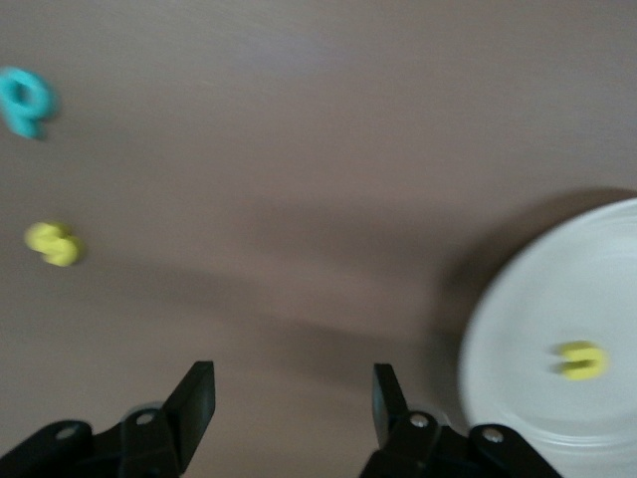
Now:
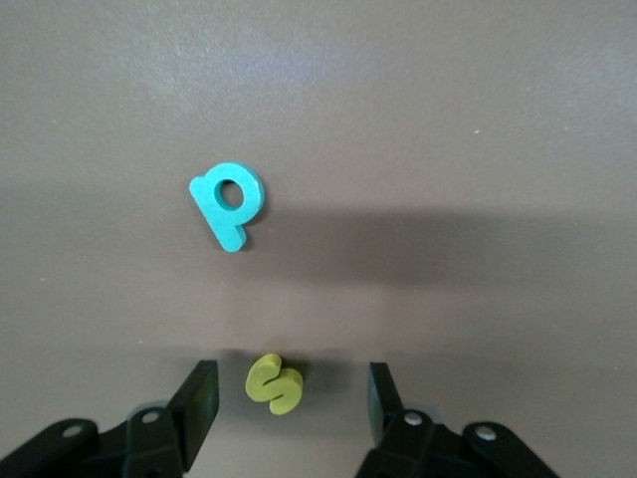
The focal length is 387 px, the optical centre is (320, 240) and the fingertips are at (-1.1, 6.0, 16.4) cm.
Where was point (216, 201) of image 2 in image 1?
[7, 96]
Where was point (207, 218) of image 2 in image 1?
[3, 108]
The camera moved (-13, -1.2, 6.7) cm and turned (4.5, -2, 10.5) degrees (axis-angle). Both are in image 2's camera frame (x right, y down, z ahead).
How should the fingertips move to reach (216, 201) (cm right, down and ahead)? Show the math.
In image 1: (7, 96)
Lens distortion: small
Without the rotation = (7, 96) rotated by (-4.5, 2, -10.5) degrees = (17, 188)
Parallax in x = 17 - 216 = -199 px
Pixels from centre = 17 - 320 = -303 px
Depth = (focal length · move right - pixels from centre · move ahead) / parallax = (387 · (-13) - (-303) · 6.7) / (-199) = (-5031 - (-2030.1)) / (-199) = -3000.9 / (-199) = 15.1 cm
Right of the camera = (x - centre x) · depth / focal length = (216 - 320) · 15.1 / 387 = -4.1 cm
Down from the camera = (y - centre y) · depth / focal length = (201 - 240) · 15.1 / 387 = -1.5 cm
Offset = (right, down, depth) - fingertips = (-4.1, -1.5, 15.1) - (-1.1, 6.0, 16.4) = (-3.0, -7.5, -1.3) cm
If I closed now, would that point be between the fingertips? no
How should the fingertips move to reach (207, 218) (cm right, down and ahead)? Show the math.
In image 1: (3, 108)
Lens distortion: small
Without the rotation = (3, 108) rotated by (-4.5, 2, -10.5) degrees = (15, 200)
Parallax in x = 15 - 207 = -192 px
Pixels from centre = 15 - 320 = -305 px
Depth = (focal length · move right - pixels from centre · move ahead) / parallax = (387 · (-13) - (-305) · 6.7) / (-192) = (-5031 - (-2043.5)) / (-192) = -2987.5 / (-192) = 15.6 cm
Right of the camera = (x - centre x) · depth / focal length = (207 - 320) · 15.6 / 387 = -4.6 cm
Down from the camera = (y - centre y) · depth / focal length = (218 - 240) · 15.6 / 387 = -0.9 cm
Offset = (right, down, depth) - fingertips = (-4.6, -0.9, 15.6) - (-1.1, 6.0, 16.4) = (-3.5, -6.9, -0.8) cm
If I closed now, would that point be between the fingertips? no
